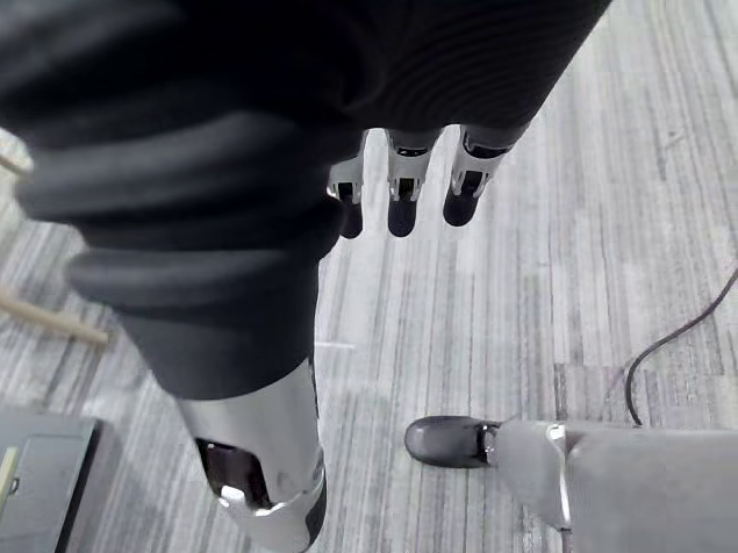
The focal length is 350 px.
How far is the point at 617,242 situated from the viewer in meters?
0.595

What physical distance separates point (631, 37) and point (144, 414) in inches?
48.73

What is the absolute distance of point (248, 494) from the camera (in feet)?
0.212

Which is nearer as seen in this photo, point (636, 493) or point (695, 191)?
point (636, 493)

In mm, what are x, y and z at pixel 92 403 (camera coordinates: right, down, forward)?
(-530, 244, 645)

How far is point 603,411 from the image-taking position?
0.497 m

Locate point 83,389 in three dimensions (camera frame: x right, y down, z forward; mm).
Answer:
(-562, 223, 662)

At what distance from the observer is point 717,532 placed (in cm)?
12.5

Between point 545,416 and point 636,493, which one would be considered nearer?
point 636,493

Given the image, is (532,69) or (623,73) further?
(623,73)

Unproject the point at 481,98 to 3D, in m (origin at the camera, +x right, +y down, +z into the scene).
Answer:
(0.021, -0.034, 0.068)

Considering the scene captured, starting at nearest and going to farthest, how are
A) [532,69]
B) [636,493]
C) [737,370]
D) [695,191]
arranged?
[532,69] < [636,493] < [737,370] < [695,191]

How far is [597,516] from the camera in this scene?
18.3 centimetres

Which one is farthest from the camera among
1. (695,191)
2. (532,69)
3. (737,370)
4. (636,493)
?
(695,191)

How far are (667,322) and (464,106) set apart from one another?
0.638 m

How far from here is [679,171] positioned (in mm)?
627

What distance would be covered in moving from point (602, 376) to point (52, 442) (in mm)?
844

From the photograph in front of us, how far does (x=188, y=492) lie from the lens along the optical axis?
0.547 meters

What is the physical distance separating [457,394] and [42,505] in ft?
2.170

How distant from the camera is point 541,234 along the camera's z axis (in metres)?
0.622

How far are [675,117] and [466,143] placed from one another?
2.655 feet

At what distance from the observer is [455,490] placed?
487 mm

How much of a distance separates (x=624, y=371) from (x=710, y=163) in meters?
0.415
